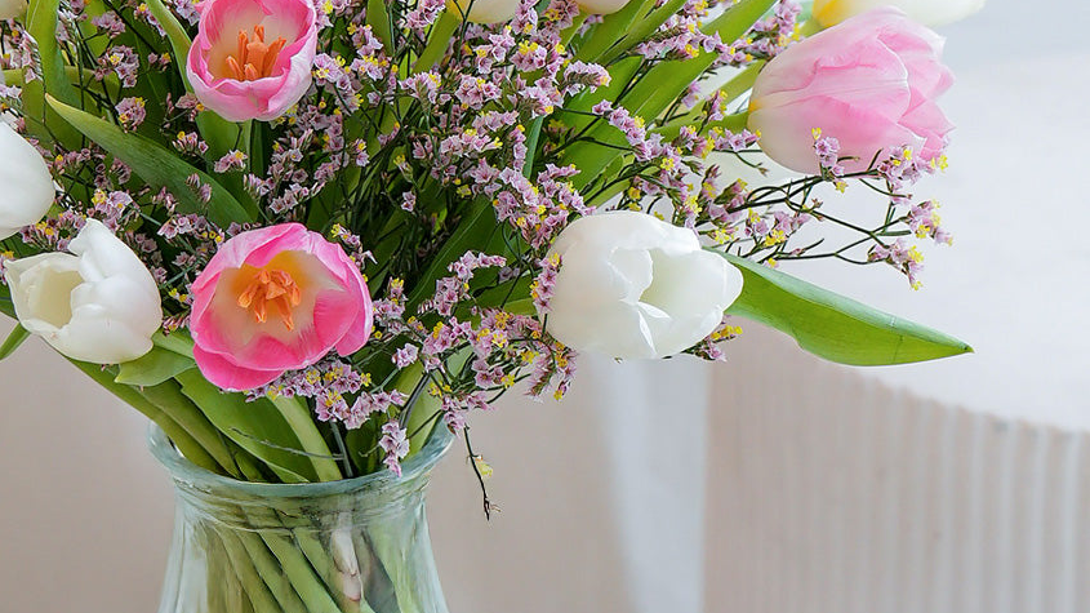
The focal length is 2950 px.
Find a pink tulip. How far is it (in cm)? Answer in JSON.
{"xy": [854, 94], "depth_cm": 90.5}
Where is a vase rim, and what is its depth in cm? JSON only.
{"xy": [297, 489], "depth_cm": 98.0}
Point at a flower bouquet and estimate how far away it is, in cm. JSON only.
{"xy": [333, 212], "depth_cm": 94.6}
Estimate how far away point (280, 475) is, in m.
0.991
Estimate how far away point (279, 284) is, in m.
0.865
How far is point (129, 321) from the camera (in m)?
0.875
